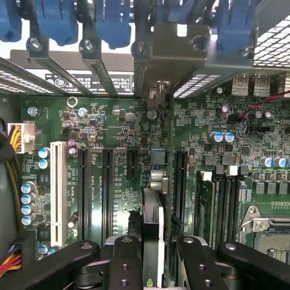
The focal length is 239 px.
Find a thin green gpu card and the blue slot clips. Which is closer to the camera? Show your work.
Thin green gpu card: pixel (153, 232), depth ≈ 12.2 cm
Blue slot clips: pixel (112, 21), depth ≈ 7.9 cm
Comparison: 7.9 < 12.2
Answer: blue slot clips
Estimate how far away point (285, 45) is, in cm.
12.3
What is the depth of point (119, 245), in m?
0.10
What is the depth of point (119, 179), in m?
0.20
